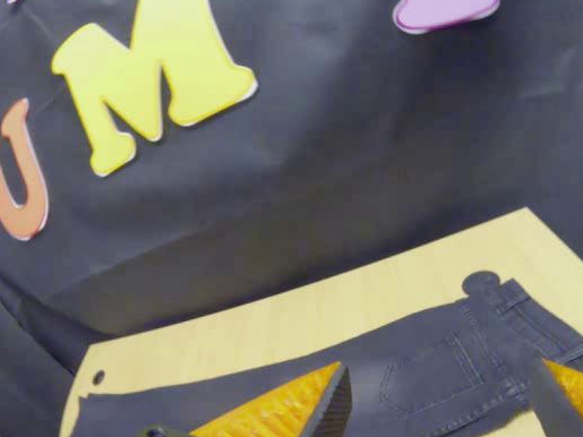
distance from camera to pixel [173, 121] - 0.53 meters
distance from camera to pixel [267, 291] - 0.65 meters
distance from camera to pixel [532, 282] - 0.41 meters
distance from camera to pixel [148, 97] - 0.52 meters
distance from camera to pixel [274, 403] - 0.12 meters
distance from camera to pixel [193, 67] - 0.49 meters
